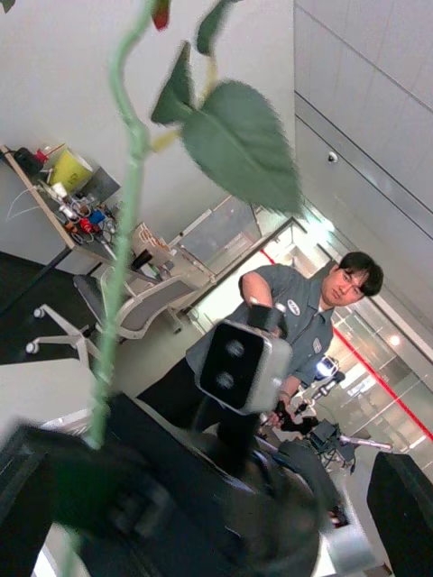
**The spot at pixel (355,13) and the spot at pixel (412,263): which one is nearer to the camera?**
the spot at pixel (355,13)

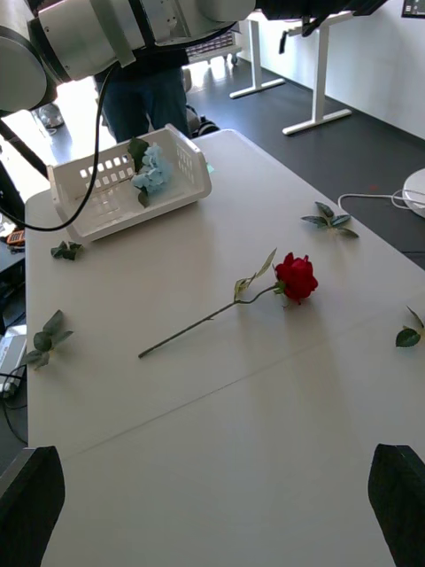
**The spot at pixel (251,487) and the spot at pixel (395,15): which one is nearer to the camera?**
the spot at pixel (251,487)

